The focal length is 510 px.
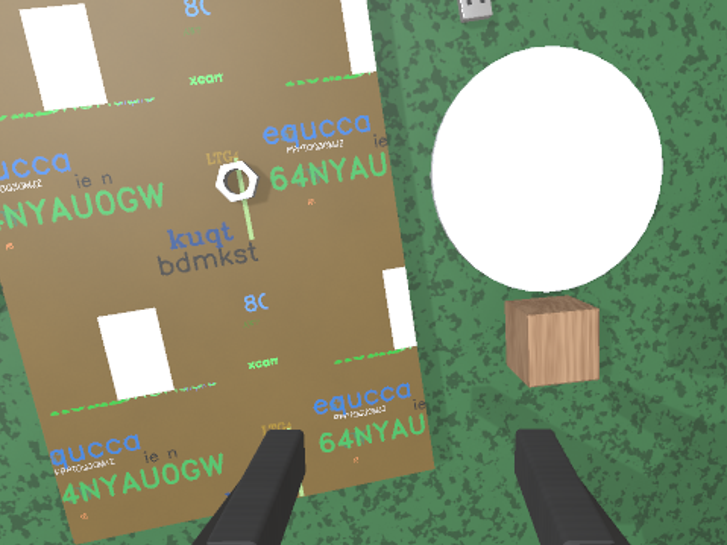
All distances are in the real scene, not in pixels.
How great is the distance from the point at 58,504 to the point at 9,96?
0.16m

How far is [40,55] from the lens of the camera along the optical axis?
0.18 m

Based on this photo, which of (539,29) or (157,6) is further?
(539,29)

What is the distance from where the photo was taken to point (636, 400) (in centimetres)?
23.1

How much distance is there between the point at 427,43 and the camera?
0.666 ft

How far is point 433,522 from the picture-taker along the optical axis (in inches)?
9.21

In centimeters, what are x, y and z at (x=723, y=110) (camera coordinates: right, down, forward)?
(15.9, -7.2, 21.3)

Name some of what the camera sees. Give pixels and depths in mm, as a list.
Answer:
- block (553,340): 193 mm
- nut (228,172): 186 mm
- coaster (547,169): 209 mm
- book (176,267): 194 mm

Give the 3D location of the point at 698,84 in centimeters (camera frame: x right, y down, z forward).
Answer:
(14.6, -8.2, 21.0)

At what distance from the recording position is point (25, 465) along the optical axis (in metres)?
0.22

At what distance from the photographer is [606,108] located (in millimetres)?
206

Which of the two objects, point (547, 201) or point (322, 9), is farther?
point (547, 201)

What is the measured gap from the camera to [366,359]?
0.20 metres

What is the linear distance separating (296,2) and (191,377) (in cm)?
14.2

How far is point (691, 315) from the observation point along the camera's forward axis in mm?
226

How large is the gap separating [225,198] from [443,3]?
115 millimetres

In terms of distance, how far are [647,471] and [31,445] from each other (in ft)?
0.90
